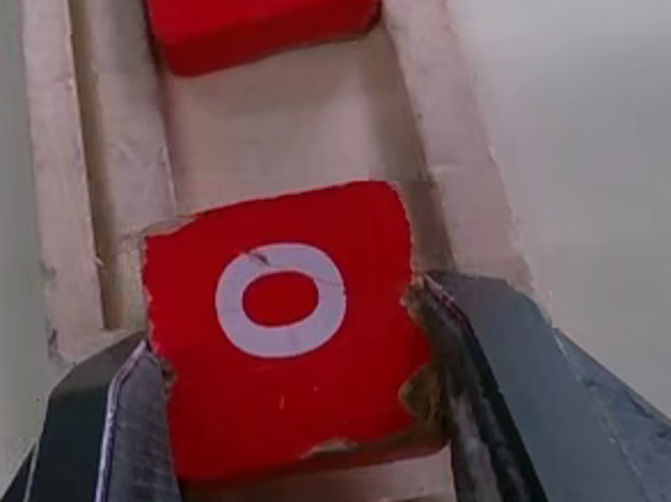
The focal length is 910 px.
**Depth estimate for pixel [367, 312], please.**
Around 3.9 inches.

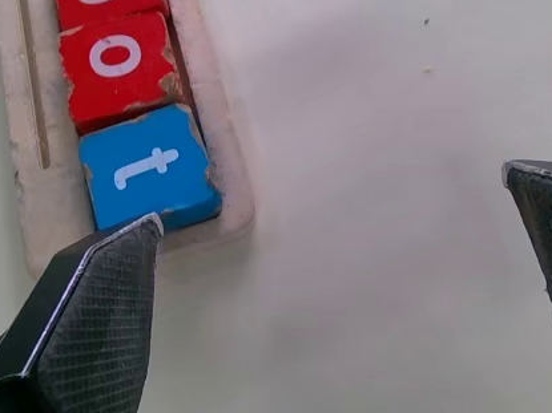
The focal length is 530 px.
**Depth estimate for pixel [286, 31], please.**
Around 6.3 inches.

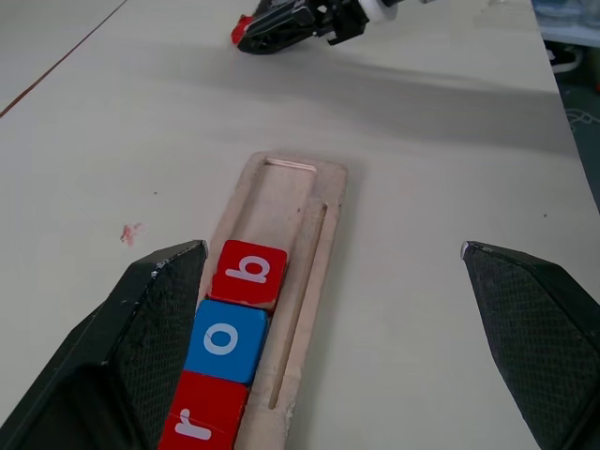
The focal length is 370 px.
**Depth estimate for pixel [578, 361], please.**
Around 2.4 inches.

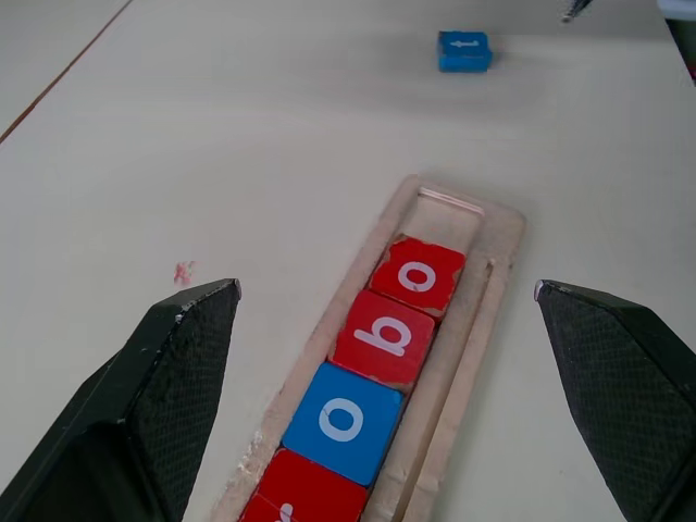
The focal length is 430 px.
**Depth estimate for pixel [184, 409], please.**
Around 2.8 inches.

